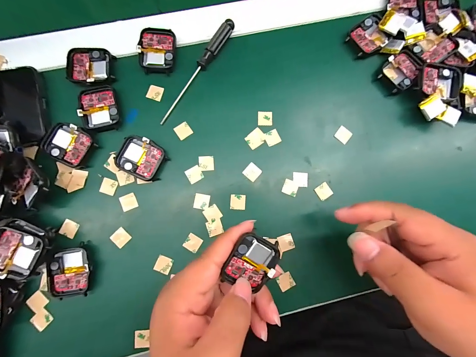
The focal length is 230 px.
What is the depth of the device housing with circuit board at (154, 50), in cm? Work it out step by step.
Edges: (156, 28), (156, 73)
True size across the line of sight ≈ 4.7 cm
Size in pixels = 73 - 28 = 45 px
Depth = focal length × true size / size in pixels = 230 × 4.7 / 45 = 24.0 cm
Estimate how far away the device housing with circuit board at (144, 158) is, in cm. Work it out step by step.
Edges: (121, 146), (159, 168)
True size across the line of sight ≈ 4.4 cm
Size in pixels = √((159 - 121)² + (168 - 146)²) = 44 px
Depth = focal length × true size / size in pixels = 230 × 4.4 / 44 = 23.0 cm
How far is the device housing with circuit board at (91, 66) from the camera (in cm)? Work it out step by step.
Edges: (66, 59), (116, 59)
True size across the line of sight ≈ 5.1 cm
Size in pixels = 116 - 66 = 50 px
Depth = focal length × true size / size in pixels = 230 × 5.1 / 50 = 23.5 cm
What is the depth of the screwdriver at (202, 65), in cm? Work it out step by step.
Edges: (232, 20), (160, 124)
True size across the line of sight ≈ 13.4 cm
Size in pixels = √((232 - 160)² + (124 - 20)²) = 126 px
Depth = focal length × true size / size in pixels = 230 × 13.4 / 126 = 24.5 cm
